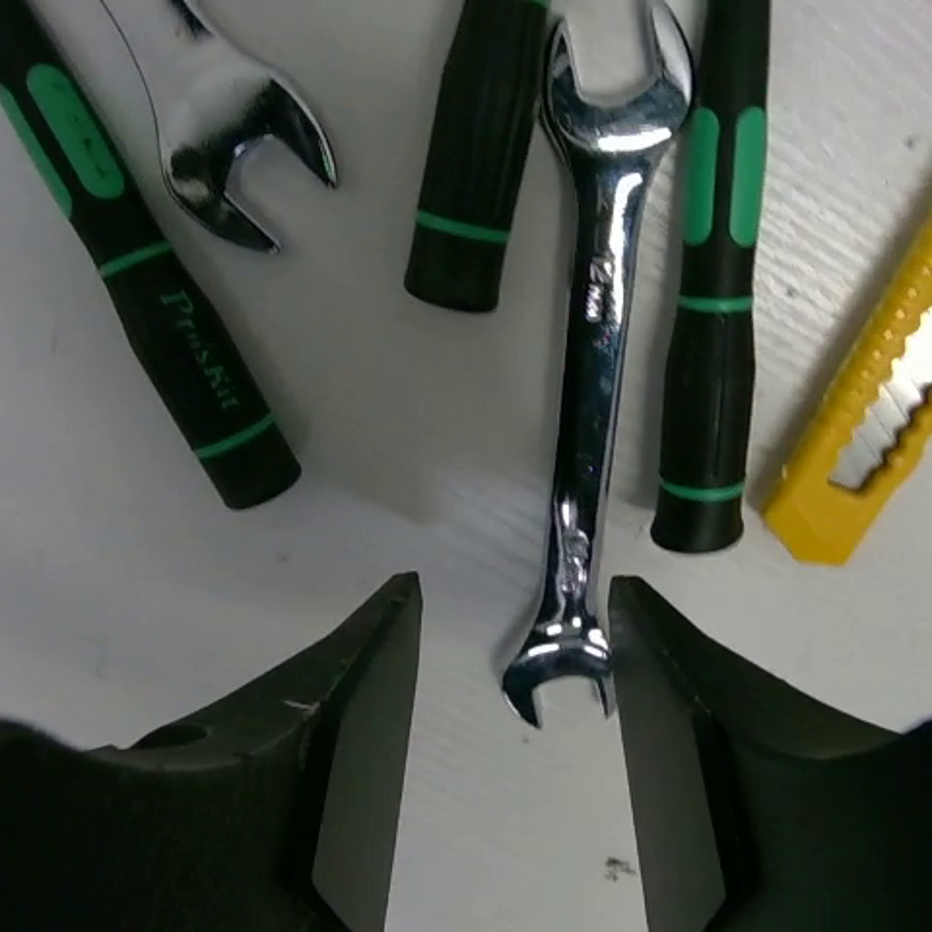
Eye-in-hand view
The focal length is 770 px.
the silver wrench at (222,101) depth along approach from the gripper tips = 4.9 cm
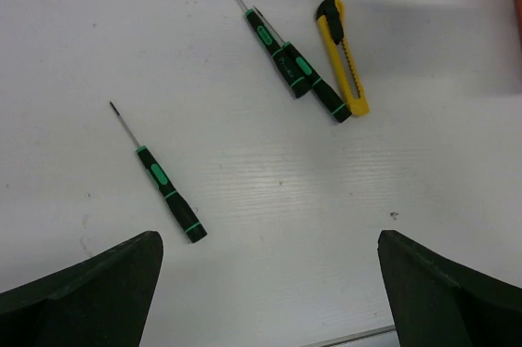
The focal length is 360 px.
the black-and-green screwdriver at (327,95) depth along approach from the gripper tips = 22.6 cm
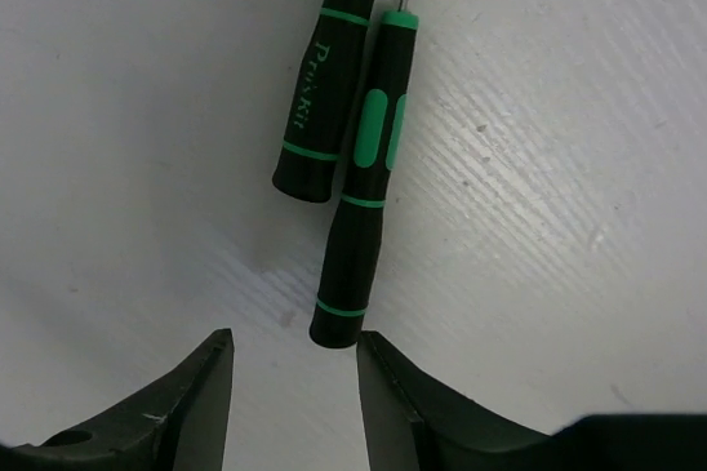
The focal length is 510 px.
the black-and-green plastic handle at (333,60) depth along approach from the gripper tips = 4.3 cm
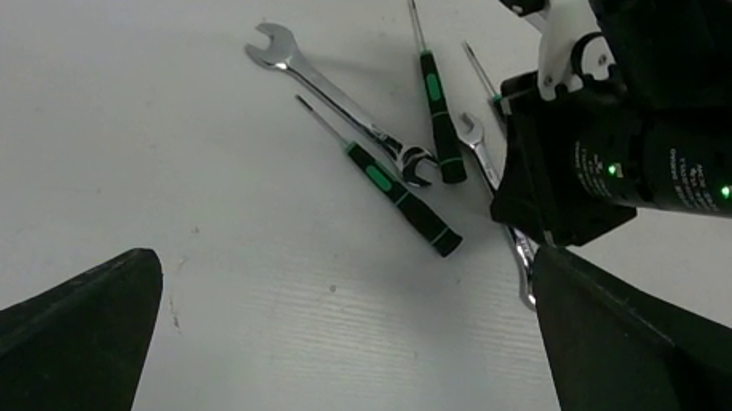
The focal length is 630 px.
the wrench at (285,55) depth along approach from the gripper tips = 25.5 cm
